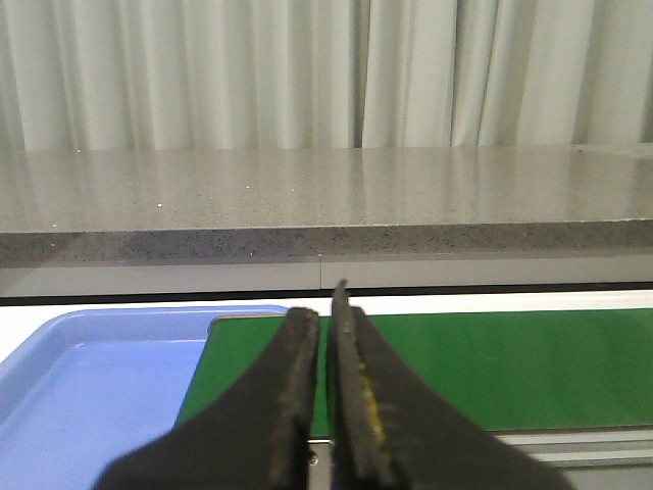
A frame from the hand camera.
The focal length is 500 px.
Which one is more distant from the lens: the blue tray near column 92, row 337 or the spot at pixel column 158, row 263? spot at pixel column 158, row 263
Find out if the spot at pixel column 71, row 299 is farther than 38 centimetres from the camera yes
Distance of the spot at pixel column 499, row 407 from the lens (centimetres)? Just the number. 32.3
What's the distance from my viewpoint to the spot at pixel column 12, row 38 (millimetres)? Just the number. 1051
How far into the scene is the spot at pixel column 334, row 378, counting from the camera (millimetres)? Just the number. 95
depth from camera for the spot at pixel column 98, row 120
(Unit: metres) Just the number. 1.122
